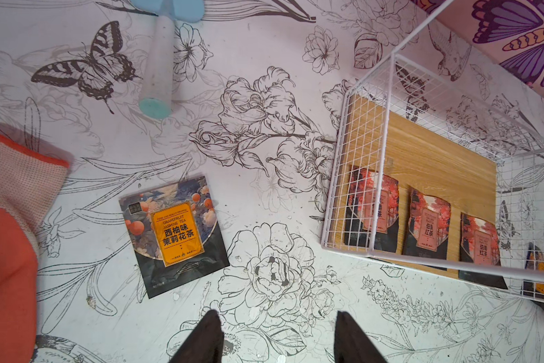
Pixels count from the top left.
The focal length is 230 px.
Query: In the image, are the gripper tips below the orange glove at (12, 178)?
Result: Yes.
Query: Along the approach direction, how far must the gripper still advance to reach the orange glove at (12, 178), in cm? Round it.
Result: 11 cm more.
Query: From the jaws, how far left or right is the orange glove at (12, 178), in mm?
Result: Estimate: 216 mm to the left.
